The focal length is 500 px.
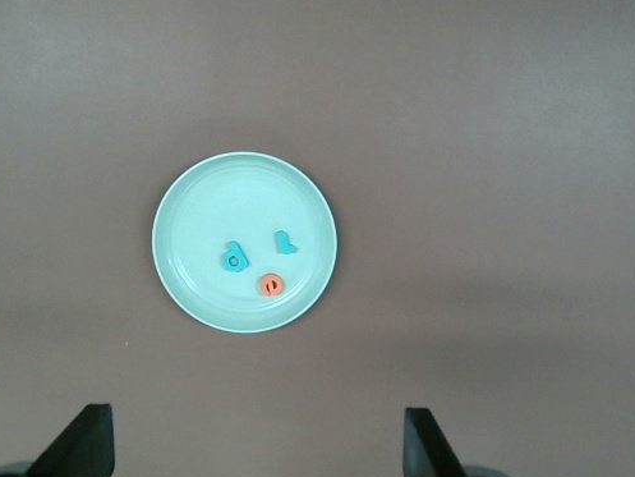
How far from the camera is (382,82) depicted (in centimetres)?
53.2

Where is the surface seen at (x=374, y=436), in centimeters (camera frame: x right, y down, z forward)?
(7.0, 24.2, 60.6)

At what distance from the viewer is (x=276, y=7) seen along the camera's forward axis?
1.678 feet

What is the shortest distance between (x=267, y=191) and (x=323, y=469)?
1.153 ft

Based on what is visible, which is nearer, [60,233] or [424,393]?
[60,233]

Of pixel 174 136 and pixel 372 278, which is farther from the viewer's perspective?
pixel 372 278

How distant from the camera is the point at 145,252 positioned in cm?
54.9

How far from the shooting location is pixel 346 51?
524mm

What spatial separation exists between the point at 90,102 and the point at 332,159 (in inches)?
10.55

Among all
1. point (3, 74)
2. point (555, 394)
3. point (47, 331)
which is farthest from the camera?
point (555, 394)

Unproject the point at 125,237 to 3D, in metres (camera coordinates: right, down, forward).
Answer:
(-0.215, -0.002, 0.545)

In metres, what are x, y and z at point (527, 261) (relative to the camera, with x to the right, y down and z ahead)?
(0.240, 0.026, 0.578)

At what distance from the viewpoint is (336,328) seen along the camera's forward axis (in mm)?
578

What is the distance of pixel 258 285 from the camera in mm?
558

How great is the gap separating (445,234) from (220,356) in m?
0.295

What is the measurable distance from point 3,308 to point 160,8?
38.0 centimetres

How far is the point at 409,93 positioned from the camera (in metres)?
0.536

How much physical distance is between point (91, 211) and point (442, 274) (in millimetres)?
403

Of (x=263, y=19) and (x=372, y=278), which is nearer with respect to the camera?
(x=263, y=19)

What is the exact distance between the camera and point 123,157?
529 millimetres

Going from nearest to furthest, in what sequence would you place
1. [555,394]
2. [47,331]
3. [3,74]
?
1. [3,74]
2. [47,331]
3. [555,394]

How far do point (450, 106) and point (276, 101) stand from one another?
188 millimetres

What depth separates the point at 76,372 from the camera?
0.570 meters
